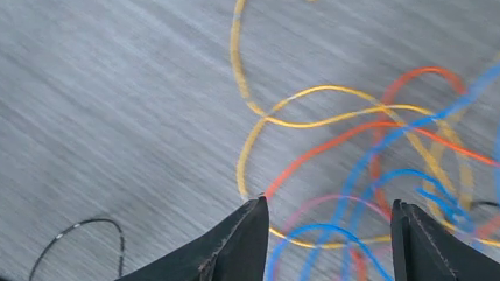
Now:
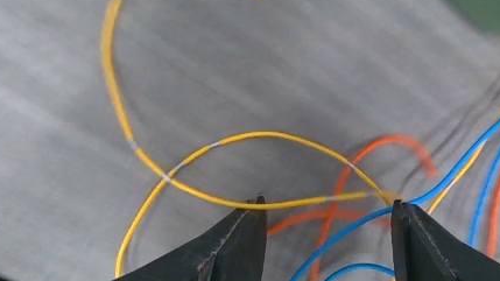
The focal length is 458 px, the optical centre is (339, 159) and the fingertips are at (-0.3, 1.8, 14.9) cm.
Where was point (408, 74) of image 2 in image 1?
[449, 19]
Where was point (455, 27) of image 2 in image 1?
out of view
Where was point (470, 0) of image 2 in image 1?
out of view
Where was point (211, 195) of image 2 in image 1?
[297, 125]
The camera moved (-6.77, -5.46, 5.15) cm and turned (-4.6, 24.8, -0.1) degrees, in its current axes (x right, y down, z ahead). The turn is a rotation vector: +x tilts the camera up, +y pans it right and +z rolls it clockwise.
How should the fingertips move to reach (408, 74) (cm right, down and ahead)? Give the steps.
Match in image 1: (449, 19)
Lens distortion: small
Corrected for the turn = (449, 19) rotated by (4.6, -24.8, 0.1) degrees = (248, -21)
Parallax in x = 248 - 408 = -160 px
Pixels from centre = 248 - 339 = -91 px
Depth = (focal length * move right - pixels from centre * move ahead) / parallax = (458 * (-6.77) - (-91) * 5.15) / (-160) = (-3100.66 - (-468.65)) / (-160) = -2632.01 / (-160) = 16.5 cm
Right of the camera = (x - centre x) * depth / focal length = (408 - 339) * 16.5 / 458 = 2.5 cm
Down from the camera = (y - centre y) * depth / focal length = (74 - 159) * 16.5 / 458 = -3.1 cm
From the fingertips = (right, down, depth) - fingertips = (2.5, -3.1, 16.5) - (-0.3, 1.8, 14.9) = (2.8, -4.9, 1.6) cm
Would closing now pinch that exact spot? no
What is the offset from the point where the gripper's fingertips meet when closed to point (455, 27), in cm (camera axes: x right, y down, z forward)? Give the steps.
Match in image 1: out of view, so can't triangulate
Depth ≈ 16.7 cm
Right of the camera = (x - centre x) * depth / focal length = (455 - 339) * 16.7 / 458 = 4.2 cm
Down from the camera = (y - centre y) * depth / focal length = (27 - 159) * 16.7 / 458 = -4.8 cm
From the fingertips = (right, down, depth) - fingertips = (4.2, -4.8, 16.7) - (-0.3, 1.8, 14.9) = (4.5, -6.6, 1.8) cm
Would closing now pinch that exact spot? no
